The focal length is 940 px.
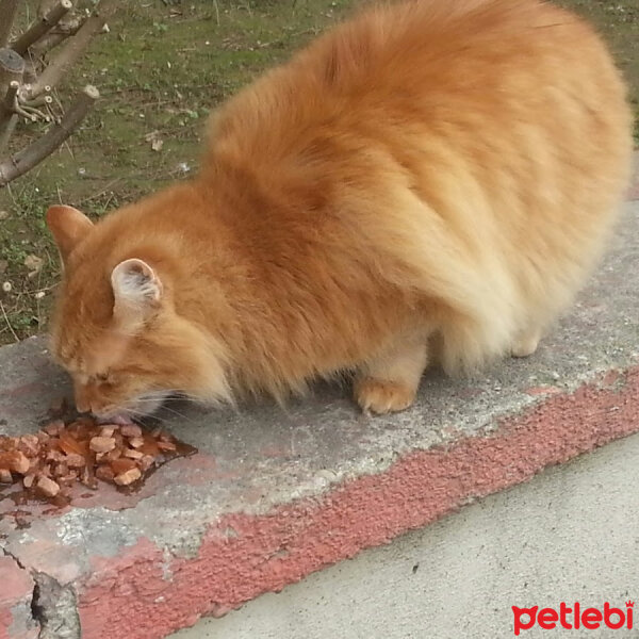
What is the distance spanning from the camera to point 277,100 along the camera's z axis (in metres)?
1.73

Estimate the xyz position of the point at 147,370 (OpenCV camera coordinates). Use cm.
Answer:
(-29, 8, 158)

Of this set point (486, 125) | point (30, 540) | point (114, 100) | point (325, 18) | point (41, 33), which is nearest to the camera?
point (30, 540)

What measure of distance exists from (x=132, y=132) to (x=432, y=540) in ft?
8.71

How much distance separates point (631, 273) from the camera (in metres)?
2.23

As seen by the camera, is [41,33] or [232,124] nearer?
[232,124]

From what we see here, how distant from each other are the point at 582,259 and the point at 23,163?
1344 millimetres

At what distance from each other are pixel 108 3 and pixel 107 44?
2.73m

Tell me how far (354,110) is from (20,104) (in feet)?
3.06

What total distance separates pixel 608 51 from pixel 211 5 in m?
3.78

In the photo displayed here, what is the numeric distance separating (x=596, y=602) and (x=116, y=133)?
2.73 meters

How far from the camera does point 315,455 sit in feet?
5.31

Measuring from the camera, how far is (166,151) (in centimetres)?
376

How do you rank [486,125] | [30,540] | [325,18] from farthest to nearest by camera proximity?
[325,18] > [486,125] > [30,540]

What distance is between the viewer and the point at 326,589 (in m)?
1.67

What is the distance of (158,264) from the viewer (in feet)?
5.05

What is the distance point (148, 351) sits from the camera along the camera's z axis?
1.55 metres

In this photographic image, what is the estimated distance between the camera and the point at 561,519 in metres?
1.92

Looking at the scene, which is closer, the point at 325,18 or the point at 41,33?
the point at 41,33

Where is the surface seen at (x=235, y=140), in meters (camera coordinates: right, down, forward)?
(-0.15, -0.33, 1.71)

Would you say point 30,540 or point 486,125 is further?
point 486,125

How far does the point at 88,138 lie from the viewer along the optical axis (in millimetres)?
3844

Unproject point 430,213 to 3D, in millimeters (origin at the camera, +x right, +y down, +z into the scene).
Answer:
(194, -184, 1640)
